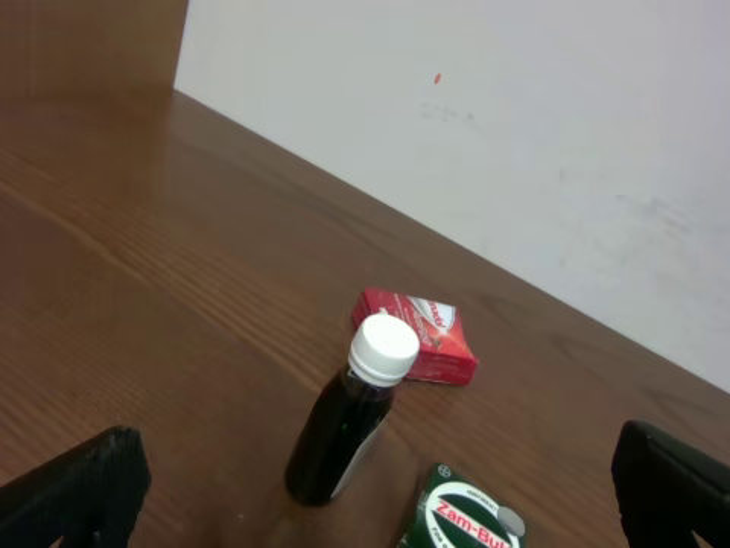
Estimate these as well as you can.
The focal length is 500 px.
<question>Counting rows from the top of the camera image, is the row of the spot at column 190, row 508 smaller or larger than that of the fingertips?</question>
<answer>The row number is larger for the spot at column 190, row 508.</answer>
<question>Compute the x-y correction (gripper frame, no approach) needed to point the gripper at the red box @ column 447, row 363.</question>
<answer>The sideways and vertical offset from the gripper's axis to the red box @ column 447, row 363 is 60 millimeters to the right and 153 millimeters down.</answer>
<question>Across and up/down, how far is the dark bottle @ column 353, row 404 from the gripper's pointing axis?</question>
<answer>It's 6 millimeters to the left and 82 millimeters down.</answer>
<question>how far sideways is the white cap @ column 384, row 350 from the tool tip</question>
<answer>About 7 millimeters to the right, I think.</answer>
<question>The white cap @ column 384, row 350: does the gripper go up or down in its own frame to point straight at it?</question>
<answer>To aim directly at the white cap @ column 384, row 350, the end effector must shift, in its own frame, down.</answer>
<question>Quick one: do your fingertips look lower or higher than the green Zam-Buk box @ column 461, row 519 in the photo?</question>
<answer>The fingertips are higher in the photo.</answer>
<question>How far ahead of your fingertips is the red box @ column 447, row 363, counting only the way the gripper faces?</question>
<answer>237 millimeters forward.</answer>
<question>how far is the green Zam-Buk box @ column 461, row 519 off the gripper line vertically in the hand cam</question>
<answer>Should be 161 millimeters down.</answer>
